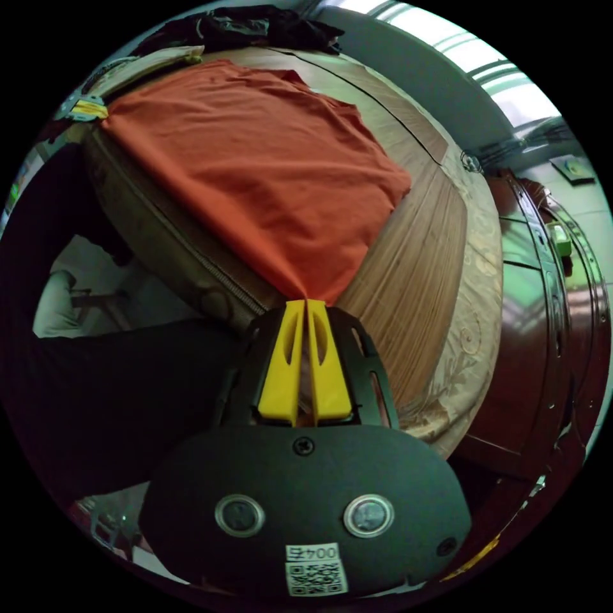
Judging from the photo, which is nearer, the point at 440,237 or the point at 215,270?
the point at 215,270

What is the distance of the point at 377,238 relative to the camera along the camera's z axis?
293mm

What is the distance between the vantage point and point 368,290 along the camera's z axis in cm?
27.3

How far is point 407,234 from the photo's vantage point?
32.7 centimetres

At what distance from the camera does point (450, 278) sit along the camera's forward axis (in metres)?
0.380

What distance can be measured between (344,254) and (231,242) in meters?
0.148

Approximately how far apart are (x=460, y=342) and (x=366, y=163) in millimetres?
479

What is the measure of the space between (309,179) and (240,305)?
212 millimetres

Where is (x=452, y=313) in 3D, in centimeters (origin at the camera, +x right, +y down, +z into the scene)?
(37.4, 0.6, 36.6)

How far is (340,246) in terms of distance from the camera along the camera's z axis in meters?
0.235

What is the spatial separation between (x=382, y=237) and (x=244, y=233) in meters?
0.245

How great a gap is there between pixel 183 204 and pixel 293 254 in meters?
0.162

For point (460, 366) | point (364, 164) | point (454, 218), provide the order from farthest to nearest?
point (454, 218) > point (460, 366) > point (364, 164)

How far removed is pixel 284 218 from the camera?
21.2 centimetres

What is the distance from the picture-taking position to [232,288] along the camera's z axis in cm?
20.1

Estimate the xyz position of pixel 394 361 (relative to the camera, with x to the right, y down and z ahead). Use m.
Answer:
(0.152, 0.087, 0.277)

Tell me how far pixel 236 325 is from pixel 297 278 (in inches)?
3.83

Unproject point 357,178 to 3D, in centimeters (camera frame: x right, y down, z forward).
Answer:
(9.2, -23.7, 26.2)

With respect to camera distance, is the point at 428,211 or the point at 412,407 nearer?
the point at 412,407

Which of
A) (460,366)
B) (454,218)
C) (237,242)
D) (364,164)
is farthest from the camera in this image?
(454,218)

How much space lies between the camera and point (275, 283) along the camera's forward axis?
211 millimetres

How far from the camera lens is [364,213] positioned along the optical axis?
25.8 centimetres
